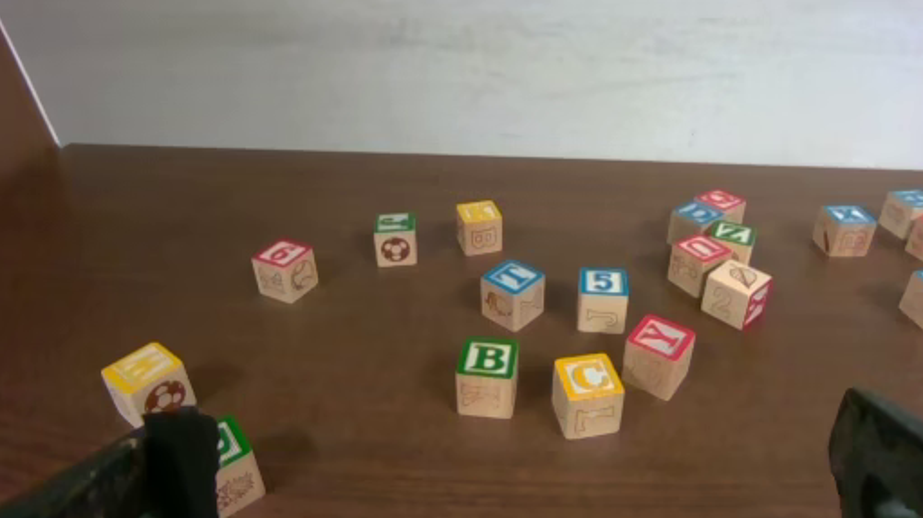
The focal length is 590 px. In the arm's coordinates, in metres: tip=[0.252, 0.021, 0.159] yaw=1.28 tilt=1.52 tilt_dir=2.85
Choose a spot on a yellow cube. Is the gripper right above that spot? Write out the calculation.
Yellow cube: at (147, 381)
Spot straight below the gripper: below the image
Gap right in the image ≈ -0.186 m
Gap up in the image ≈ 0.158 m
Image right, in the arm's axes = (cos(yaw), sin(yaw)) = (cos(1.28), sin(1.28)) = (0.287, 0.958)
Image up, in the arm's axes = (-sin(yaw), cos(yaw)) = (-0.958, 0.287)
Move = gap right · image right + gap up · image up = -0.186 · (0.287, 0.958) + 0.158 · (-0.958, 0.287) = (-0.205, -0.133) m
Target = tip + move = (0.252, 0.021) + (-0.205, -0.133) = (0.047, -0.112) m
Distance to move = √((-0.205)² + (-0.133)²) = 0.244 m
Lined up (within 0.02 m)? 0.244 ≥ 0.02, so no
